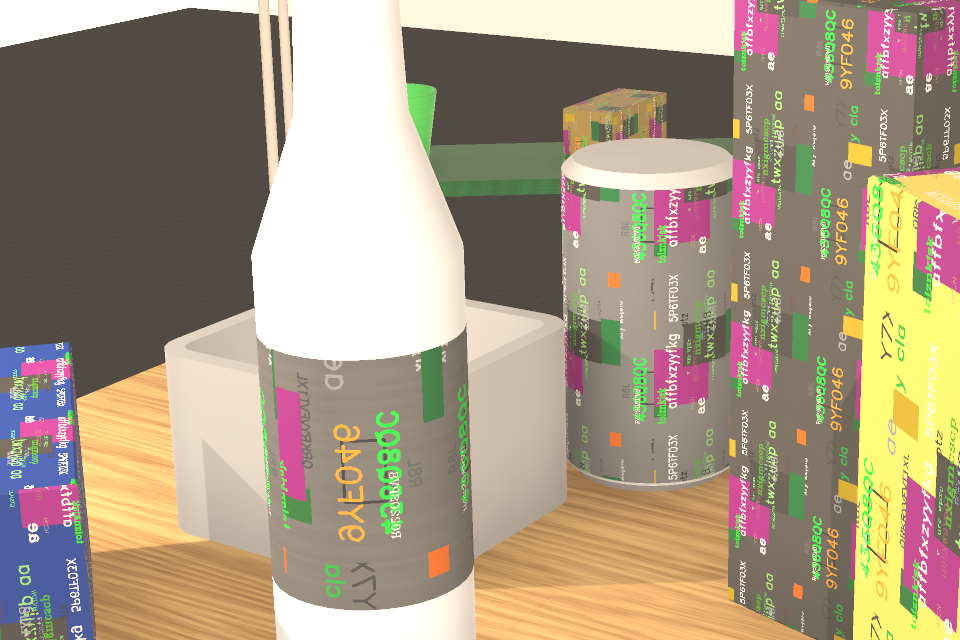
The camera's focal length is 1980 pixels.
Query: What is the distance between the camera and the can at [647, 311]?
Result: 71.5 cm.
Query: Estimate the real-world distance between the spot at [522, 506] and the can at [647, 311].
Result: 8.3 cm.
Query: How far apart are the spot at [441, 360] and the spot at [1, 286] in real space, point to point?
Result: 309.9 cm.
